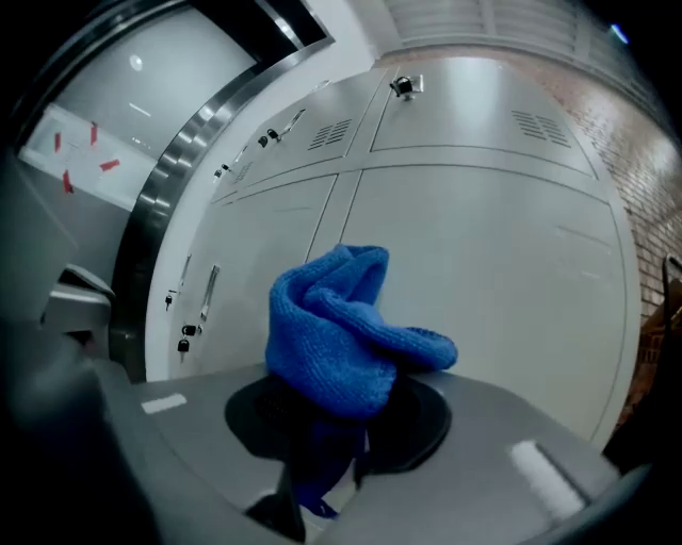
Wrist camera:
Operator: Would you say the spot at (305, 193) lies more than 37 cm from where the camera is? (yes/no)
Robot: no
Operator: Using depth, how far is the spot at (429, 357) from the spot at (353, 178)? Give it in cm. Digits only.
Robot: 17.4
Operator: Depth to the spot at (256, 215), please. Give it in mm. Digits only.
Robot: 237
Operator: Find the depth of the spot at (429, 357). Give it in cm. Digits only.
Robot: 6.2
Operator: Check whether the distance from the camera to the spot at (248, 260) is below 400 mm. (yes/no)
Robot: yes
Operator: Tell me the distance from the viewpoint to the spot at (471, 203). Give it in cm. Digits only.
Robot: 10.0
